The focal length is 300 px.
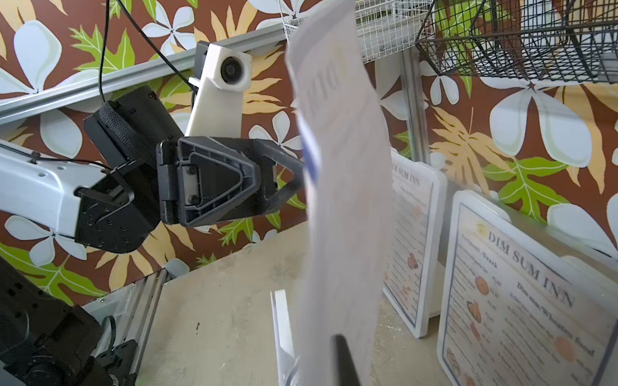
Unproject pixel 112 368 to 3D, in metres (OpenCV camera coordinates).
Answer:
(-0.324, 0.271, 0.523)

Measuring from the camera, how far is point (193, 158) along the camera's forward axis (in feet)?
0.76

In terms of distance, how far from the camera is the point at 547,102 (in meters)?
0.44

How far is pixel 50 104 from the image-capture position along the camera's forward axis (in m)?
0.56

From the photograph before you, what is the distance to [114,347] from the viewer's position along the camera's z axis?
1.867 feet

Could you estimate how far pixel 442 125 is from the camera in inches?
28.19

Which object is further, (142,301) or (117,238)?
(142,301)

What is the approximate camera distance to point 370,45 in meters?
0.54

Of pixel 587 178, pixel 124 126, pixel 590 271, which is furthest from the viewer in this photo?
pixel 587 178

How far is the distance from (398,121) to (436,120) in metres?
0.10

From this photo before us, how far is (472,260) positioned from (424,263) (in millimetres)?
94

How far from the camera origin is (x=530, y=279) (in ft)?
0.69

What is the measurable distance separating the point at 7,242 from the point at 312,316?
83.3cm

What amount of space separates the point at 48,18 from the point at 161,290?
0.53m

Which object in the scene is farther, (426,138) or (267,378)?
(426,138)

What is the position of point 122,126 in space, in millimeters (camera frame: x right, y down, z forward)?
(-175, -59, 291)

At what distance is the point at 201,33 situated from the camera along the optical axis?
60.2cm

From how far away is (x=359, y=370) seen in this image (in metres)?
0.10

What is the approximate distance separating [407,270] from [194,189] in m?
0.30

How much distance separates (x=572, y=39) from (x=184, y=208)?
0.34m

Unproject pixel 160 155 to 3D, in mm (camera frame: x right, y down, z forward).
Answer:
(-117, -29, 243)

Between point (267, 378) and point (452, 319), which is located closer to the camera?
point (452, 319)

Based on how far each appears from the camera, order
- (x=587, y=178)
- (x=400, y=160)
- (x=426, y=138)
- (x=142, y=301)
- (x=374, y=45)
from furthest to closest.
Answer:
(x=426, y=138) > (x=142, y=301) > (x=374, y=45) > (x=587, y=178) > (x=400, y=160)
